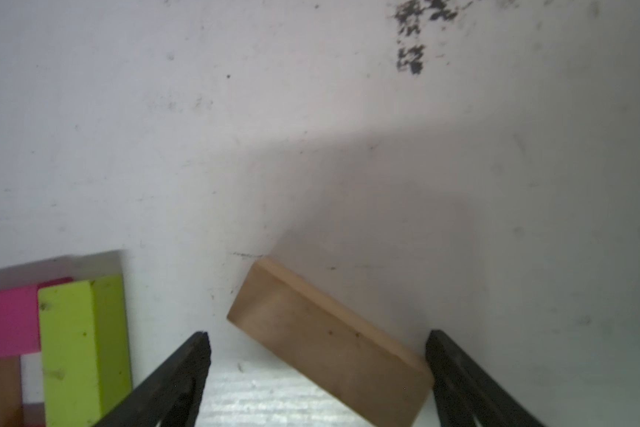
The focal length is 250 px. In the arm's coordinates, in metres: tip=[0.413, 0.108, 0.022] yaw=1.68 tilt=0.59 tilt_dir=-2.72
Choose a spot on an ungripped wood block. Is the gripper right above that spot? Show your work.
Ungripped wood block: pixel (329, 345)
Going straight down, the gripper lands at: (318, 344)
Error right in the picture ~ 0.005 m
Error up in the picture ~ 0.001 m
Picture right, in the arm's axes = (cos(yaw), sin(yaw)) = (cos(1.68), sin(1.68)) = (-0.109, 0.994)
Picture up, in the arm's axes = (-sin(yaw), cos(yaw)) = (-0.994, -0.109)
Move = error right * picture right + error up * picture up = 0.005 * (-0.109, 0.994) + 0.001 * (-0.994, -0.109) = (-0.002, 0.005) m
New position = tip + move = (0.413, 0.108) + (-0.002, 0.005) = (0.411, 0.113) m
Length of the move = sqrt((-0.002)**2 + 0.005**2) = 0.005 m
Lined up (within 0.02 m)? 0.005 < 0.02, so yes
